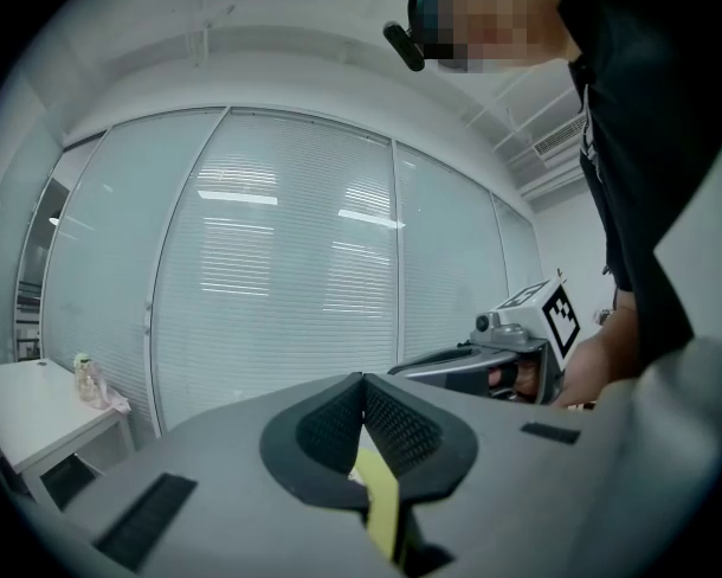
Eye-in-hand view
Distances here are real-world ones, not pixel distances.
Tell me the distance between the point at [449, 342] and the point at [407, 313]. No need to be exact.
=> roughly 0.34 m
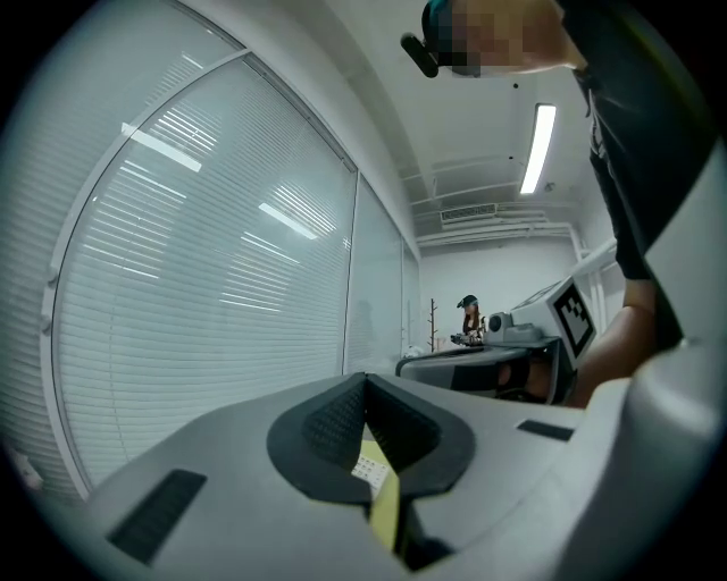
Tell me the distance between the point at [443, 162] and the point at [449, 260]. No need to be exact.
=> roughly 1.68 m
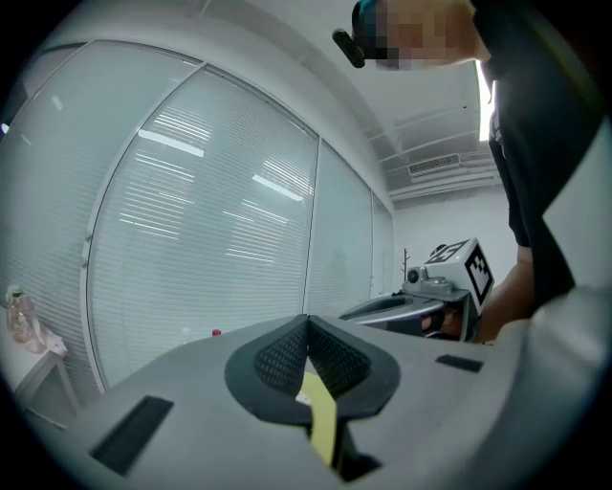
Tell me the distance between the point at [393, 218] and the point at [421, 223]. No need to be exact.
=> roughly 0.55 m
